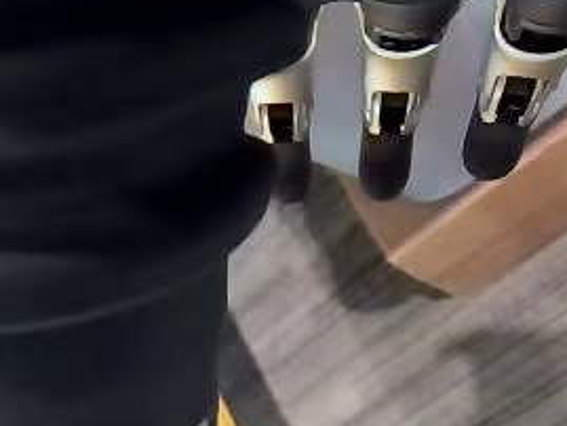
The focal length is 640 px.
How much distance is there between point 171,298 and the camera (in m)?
0.06

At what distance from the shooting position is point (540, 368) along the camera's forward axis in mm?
591

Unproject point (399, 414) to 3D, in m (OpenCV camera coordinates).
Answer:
(0.121, 0.209, 0.645)

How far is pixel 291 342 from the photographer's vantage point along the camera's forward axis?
73.0 centimetres

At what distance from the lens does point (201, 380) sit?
66 mm

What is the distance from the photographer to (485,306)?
2.071ft

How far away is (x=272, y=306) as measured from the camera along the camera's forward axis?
29.68 inches

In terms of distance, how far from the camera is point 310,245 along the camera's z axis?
749 millimetres

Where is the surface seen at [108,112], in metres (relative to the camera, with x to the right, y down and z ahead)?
(-0.013, -0.007, 0.049)

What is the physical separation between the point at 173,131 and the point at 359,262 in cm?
67.0

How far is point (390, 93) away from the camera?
5.71 inches

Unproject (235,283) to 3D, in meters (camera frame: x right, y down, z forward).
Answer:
(-0.061, 0.087, 0.789)

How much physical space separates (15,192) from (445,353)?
24.94 inches

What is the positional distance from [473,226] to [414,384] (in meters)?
0.22

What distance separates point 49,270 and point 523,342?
0.62 meters

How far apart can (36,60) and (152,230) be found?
0.050 ft

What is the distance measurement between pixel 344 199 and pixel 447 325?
0.619 ft

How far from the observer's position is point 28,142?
4.8cm
